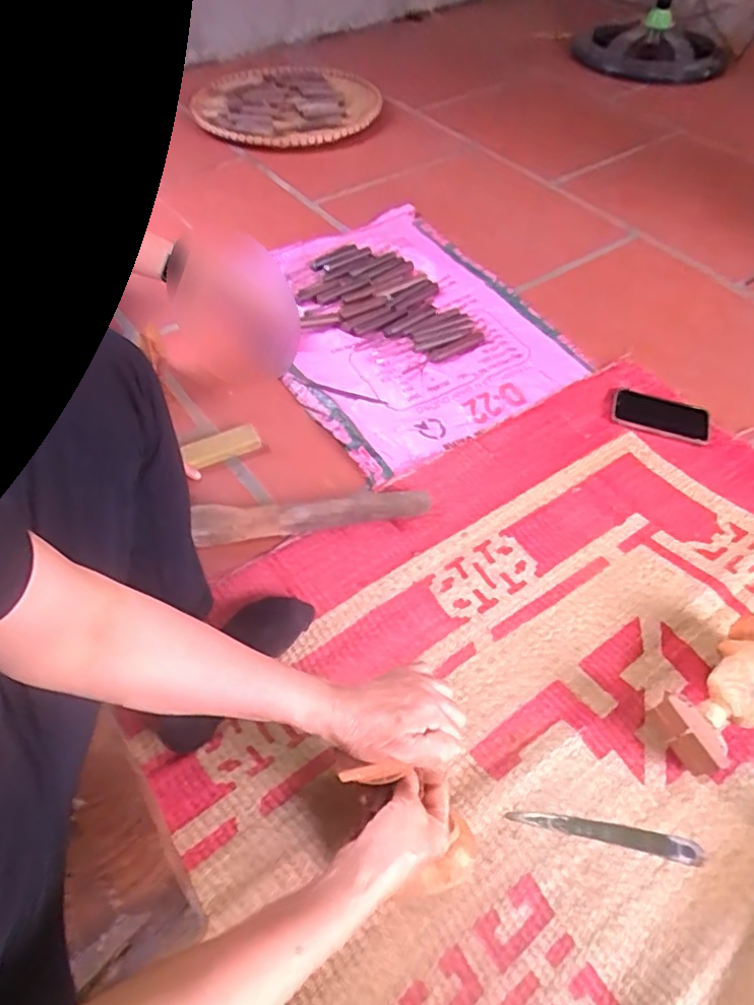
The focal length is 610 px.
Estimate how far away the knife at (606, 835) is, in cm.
63.7
